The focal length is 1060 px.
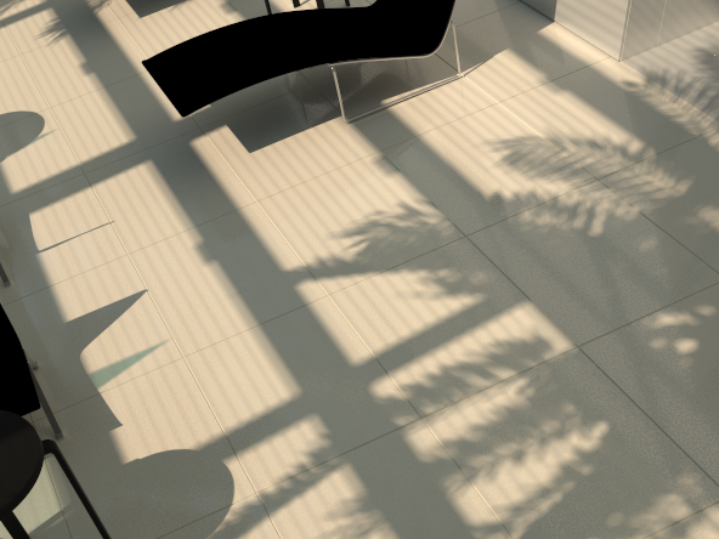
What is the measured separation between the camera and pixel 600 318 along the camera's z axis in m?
5.11

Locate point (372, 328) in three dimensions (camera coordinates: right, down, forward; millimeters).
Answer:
(64, 293, 5394)

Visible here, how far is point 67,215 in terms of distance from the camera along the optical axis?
6914 mm

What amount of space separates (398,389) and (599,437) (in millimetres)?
999

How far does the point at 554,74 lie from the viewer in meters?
7.11

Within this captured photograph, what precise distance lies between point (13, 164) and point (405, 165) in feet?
9.22

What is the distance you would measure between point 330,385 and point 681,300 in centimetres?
172

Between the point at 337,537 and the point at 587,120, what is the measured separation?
3.33 meters

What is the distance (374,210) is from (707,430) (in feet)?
8.27

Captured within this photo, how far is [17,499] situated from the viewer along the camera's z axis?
3.75m

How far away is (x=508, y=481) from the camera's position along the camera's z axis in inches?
172

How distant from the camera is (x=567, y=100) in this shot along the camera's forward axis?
269 inches

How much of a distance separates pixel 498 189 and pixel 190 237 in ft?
5.91

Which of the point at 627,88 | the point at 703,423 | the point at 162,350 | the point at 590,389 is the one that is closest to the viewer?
the point at 703,423

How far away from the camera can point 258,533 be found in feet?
14.5

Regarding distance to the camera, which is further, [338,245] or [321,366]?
[338,245]

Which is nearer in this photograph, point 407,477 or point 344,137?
point 407,477

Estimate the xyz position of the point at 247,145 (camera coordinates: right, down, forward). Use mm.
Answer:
(-716, -766, 7178)

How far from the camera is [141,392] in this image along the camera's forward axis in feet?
17.5

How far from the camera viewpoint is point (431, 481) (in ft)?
14.6

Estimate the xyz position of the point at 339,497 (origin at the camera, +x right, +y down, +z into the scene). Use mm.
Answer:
(-89, 964, 4487)

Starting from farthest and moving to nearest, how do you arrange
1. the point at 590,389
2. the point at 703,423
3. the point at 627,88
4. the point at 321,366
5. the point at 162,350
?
the point at 627,88 > the point at 162,350 > the point at 321,366 > the point at 590,389 > the point at 703,423

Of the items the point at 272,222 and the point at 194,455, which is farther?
the point at 272,222
